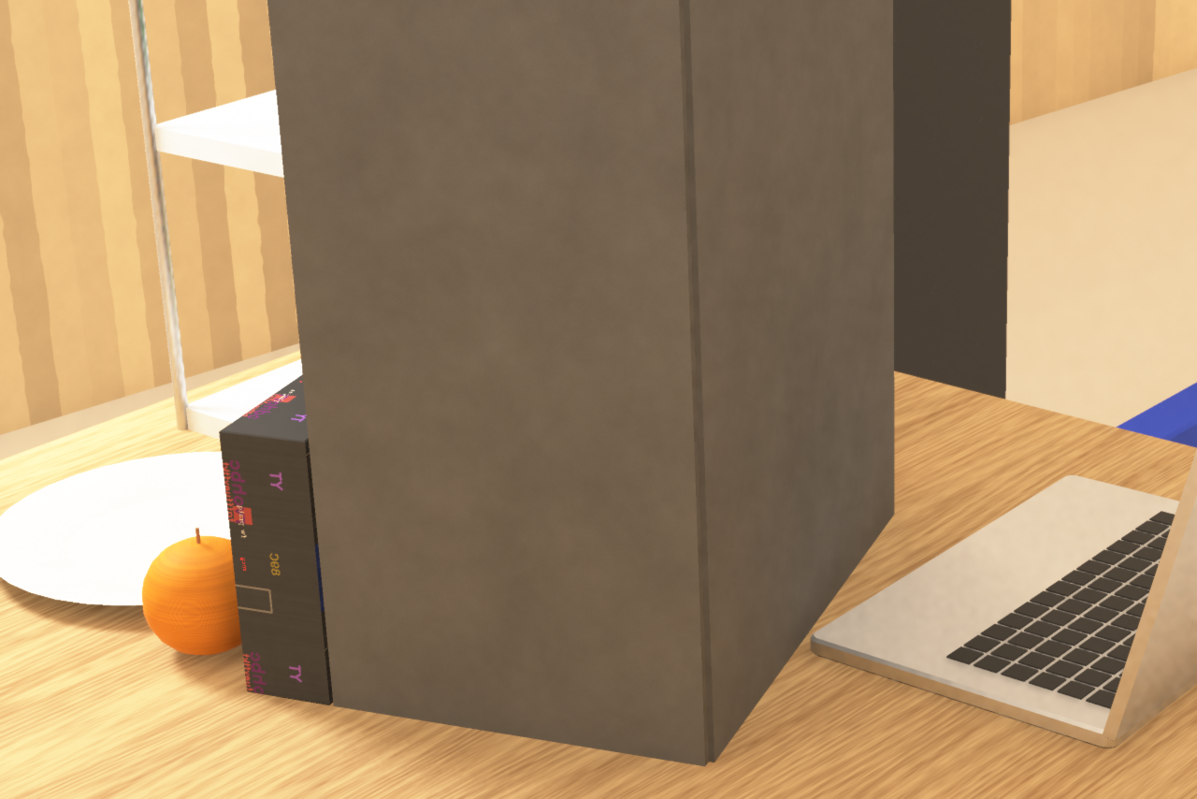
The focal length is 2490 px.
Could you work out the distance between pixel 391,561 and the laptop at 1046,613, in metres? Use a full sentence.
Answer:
The laptop at 1046,613 lies at a distance from pixel 391,561 of about 0.41 m.
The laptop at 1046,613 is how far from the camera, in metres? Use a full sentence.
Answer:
The laptop at 1046,613 has a depth from the camera of 1.54 m.
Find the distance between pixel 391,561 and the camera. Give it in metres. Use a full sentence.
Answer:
The scene depth at pixel 391,561 is 1.44 m.
